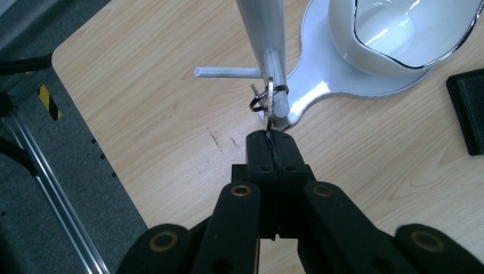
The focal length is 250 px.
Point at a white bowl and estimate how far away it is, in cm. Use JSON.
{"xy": [401, 34], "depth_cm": 28.8}
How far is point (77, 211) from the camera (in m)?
1.042
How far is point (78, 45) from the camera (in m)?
0.385
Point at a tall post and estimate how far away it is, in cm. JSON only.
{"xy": [260, 27], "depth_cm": 11.6}
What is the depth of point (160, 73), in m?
0.355
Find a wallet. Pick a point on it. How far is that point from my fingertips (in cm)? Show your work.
Where the fingertips would meet: pixel (264, 151), depth ≈ 11.2 cm
Wallet: pixel (468, 109), depth ≈ 26.9 cm
Forward = object depth - fingertip depth = 26.9 - 11.2 = 15.7 cm
Right of the fingertips ≈ 23.9 cm
Down from the fingertips ≈ -3.7 cm
Straight-line distance = √(forward² + right² + down²) = √(15.7² + 23.9² + (-3.7)²) = 28.8 cm
